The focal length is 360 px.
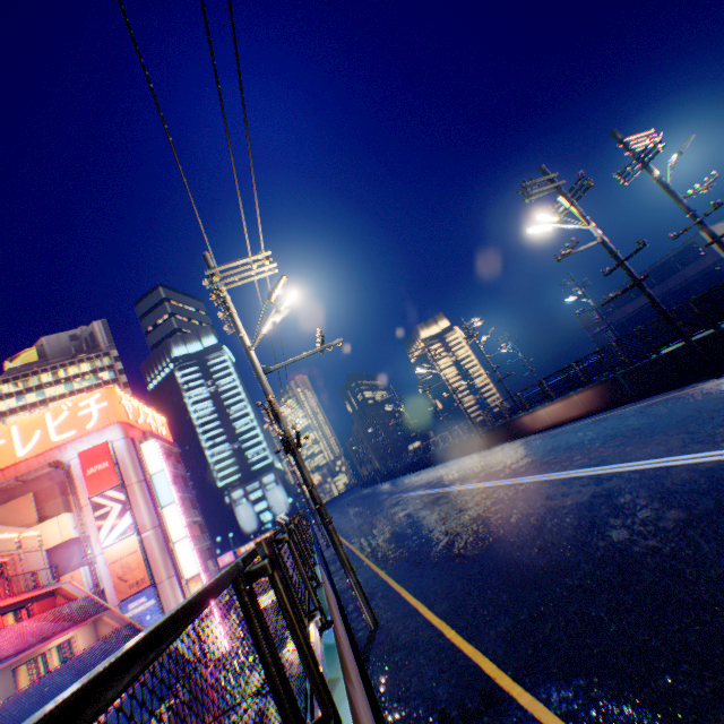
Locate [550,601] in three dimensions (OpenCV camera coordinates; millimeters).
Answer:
(2630, 3341, 5055)

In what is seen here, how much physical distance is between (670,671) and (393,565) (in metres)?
8.60

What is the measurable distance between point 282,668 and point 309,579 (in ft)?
7.89

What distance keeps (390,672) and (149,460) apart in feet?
125

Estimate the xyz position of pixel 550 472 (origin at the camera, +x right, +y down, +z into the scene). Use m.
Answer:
(6.03, 3.53, 11.59)

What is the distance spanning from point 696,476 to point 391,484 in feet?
137

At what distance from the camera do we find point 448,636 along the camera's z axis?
18.2 feet

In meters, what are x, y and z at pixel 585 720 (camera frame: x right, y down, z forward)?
(1.95, 3.12, 3.15)

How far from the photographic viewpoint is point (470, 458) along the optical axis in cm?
2747

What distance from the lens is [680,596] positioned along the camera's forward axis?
12.8 ft

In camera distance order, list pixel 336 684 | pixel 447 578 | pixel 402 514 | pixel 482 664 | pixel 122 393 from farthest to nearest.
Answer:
pixel 122 393, pixel 402 514, pixel 447 578, pixel 482 664, pixel 336 684

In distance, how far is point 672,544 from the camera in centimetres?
484

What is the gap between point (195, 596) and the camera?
1.41 meters

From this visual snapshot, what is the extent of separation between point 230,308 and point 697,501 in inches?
394

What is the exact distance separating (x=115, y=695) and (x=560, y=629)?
17.4 ft

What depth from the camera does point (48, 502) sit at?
32344 mm

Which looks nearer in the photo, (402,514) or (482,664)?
(482,664)

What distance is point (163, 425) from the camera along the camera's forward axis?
47.9 m

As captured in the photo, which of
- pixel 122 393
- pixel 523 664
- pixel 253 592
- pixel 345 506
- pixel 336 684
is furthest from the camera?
pixel 345 506

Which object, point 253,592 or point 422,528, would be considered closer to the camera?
point 253,592

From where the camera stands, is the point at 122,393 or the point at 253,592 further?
the point at 122,393

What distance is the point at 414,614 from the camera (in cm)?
689

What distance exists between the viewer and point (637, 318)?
41.4 m
